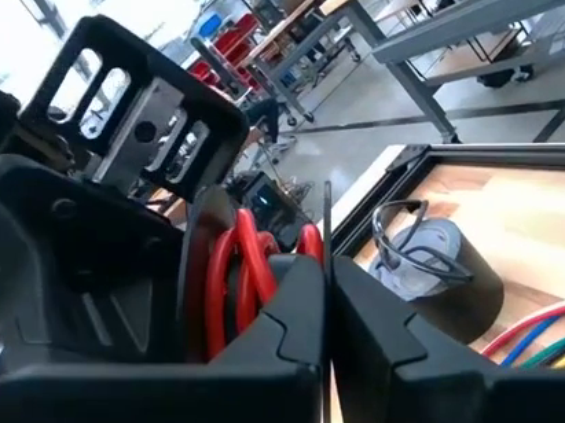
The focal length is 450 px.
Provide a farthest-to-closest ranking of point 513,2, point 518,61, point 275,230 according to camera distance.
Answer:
point 275,230 > point 518,61 > point 513,2

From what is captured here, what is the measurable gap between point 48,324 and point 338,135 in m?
3.894

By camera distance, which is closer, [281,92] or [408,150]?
[408,150]

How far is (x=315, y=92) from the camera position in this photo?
530.2cm

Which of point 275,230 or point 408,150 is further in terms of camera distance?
point 275,230

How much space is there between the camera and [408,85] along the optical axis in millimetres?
2000

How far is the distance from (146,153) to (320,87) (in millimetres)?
5396

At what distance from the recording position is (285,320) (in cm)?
7.2

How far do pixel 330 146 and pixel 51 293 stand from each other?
3794mm

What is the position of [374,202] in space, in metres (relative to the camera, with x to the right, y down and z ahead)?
(0.142, -0.014, 0.690)

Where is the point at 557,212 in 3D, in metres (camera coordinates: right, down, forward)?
(0.270, 0.001, 0.435)

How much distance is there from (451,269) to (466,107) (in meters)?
2.422

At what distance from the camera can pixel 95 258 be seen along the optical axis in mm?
110

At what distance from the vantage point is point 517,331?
369mm

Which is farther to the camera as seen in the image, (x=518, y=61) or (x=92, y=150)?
(x=518, y=61)

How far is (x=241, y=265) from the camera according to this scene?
0.119m

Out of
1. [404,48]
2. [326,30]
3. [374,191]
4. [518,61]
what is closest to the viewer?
[374,191]

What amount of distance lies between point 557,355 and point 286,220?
2.517 m

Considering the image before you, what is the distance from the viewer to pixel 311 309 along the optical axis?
7.6 cm

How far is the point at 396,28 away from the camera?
185.3 cm

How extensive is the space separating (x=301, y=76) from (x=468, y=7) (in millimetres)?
3888

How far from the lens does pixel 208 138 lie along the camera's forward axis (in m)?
0.145

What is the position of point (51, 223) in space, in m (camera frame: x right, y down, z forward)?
(-0.054, 0.003, 0.104)
